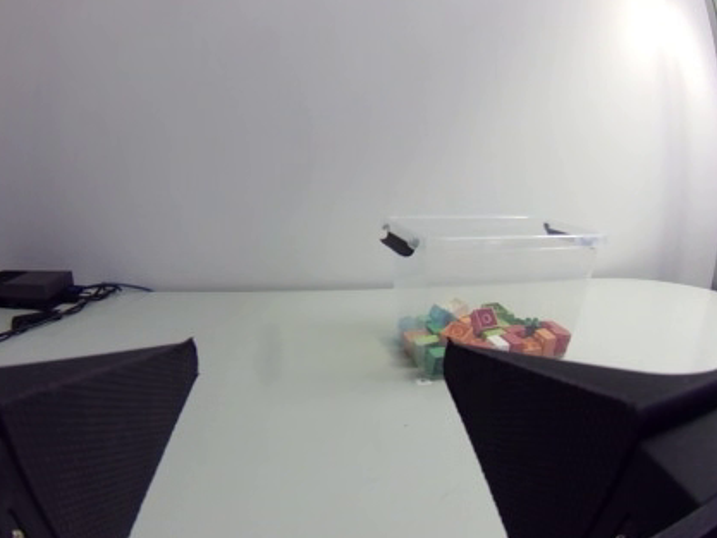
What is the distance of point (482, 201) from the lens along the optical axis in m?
0.82

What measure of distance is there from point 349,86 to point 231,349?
0.54 metres

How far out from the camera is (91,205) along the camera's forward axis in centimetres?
70.1

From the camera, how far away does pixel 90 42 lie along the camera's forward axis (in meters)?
0.60

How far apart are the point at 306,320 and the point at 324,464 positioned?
13.63 inches

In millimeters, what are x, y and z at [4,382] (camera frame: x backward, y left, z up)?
(-41, 55, -19)

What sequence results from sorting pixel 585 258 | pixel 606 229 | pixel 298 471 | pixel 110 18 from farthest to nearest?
pixel 606 229, pixel 110 18, pixel 585 258, pixel 298 471

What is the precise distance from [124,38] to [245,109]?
33.3 centimetres

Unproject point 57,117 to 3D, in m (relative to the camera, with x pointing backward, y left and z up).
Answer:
(-0.633, 0.668, 0.337)

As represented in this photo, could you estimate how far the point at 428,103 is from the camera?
75.0 centimetres

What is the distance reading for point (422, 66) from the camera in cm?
72.7

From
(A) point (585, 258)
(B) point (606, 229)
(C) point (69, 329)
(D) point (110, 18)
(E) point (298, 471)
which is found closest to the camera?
(E) point (298, 471)

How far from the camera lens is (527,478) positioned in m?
0.07

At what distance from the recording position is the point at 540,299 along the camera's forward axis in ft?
1.50

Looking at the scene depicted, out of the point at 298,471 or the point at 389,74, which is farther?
the point at 389,74

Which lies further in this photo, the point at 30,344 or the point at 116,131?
the point at 116,131

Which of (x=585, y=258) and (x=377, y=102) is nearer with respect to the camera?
(x=585, y=258)

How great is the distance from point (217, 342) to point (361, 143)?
1.546ft

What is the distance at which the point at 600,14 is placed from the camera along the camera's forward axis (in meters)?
0.74

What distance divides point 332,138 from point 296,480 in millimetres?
628

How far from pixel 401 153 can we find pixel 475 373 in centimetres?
73.0

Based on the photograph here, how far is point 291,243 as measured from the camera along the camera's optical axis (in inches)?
30.98

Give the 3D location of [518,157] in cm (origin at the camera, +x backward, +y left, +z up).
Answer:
(-80.6, -36.7, 24.7)
